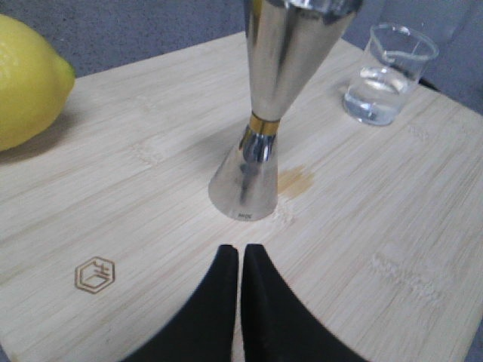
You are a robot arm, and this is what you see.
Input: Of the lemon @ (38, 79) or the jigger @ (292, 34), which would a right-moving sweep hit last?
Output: the jigger
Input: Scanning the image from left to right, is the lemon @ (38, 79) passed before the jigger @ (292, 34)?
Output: yes
